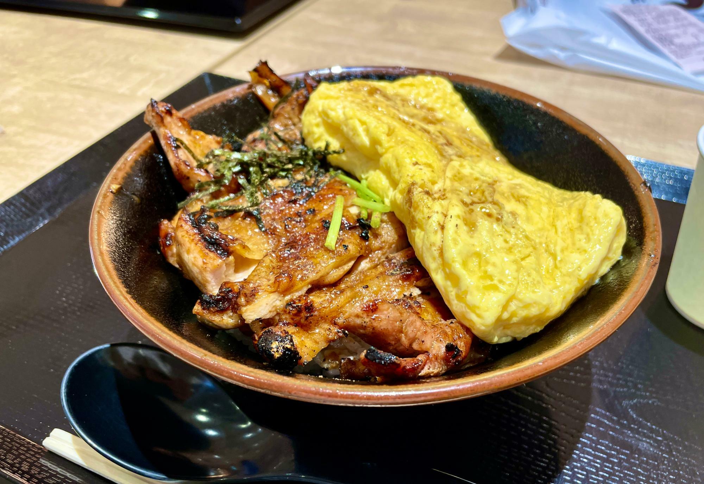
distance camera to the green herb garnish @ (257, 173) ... 23.8 centimeters
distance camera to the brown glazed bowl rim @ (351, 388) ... 17.1 centimeters
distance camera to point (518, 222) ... 20.5 centimeters
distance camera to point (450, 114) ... 26.4 centimeters
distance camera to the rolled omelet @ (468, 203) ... 20.6 centimeters
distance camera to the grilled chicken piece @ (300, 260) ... 20.6 centimeters
